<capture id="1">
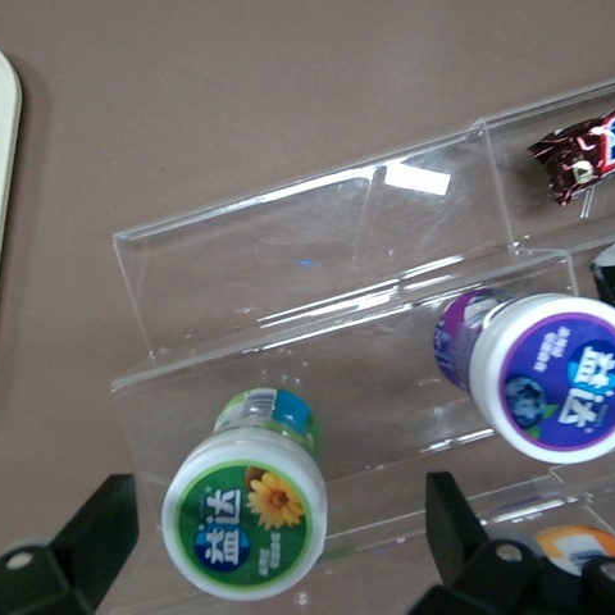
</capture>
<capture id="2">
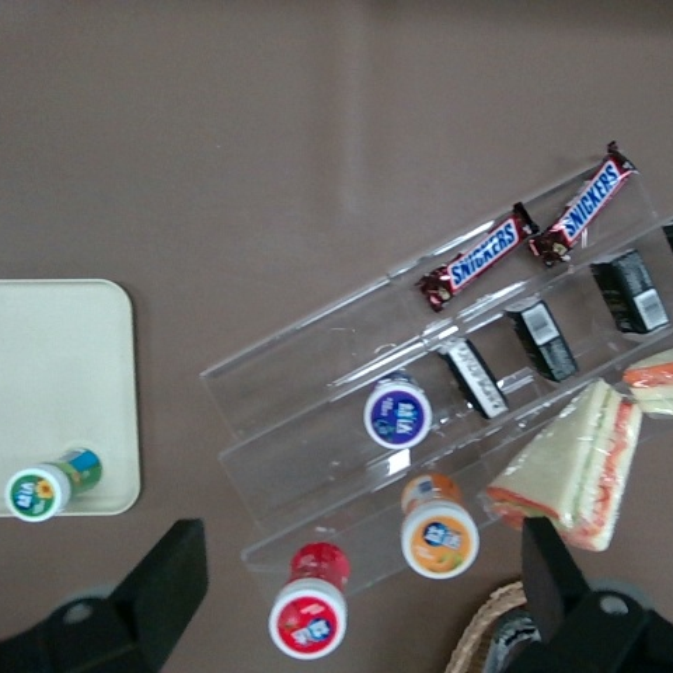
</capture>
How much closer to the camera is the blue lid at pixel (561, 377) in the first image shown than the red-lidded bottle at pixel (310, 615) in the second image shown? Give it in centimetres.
23.5 centimetres
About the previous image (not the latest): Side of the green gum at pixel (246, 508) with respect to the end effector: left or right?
Left
